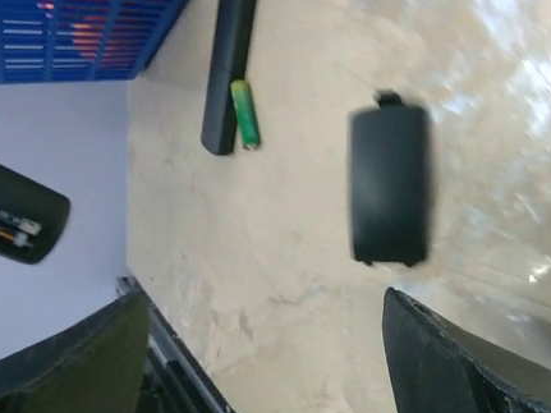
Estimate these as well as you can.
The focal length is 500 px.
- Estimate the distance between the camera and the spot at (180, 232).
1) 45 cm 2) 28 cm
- 1)
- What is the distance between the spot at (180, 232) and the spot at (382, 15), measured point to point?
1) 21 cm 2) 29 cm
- 2)
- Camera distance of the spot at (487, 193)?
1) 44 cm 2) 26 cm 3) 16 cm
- 3)
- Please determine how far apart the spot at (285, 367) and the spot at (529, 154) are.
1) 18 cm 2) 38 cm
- 1)
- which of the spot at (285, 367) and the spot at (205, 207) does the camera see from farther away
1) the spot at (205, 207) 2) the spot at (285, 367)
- 1)
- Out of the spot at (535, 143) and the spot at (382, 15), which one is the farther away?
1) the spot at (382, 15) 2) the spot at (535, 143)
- 1)
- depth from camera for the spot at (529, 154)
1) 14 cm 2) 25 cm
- 1)
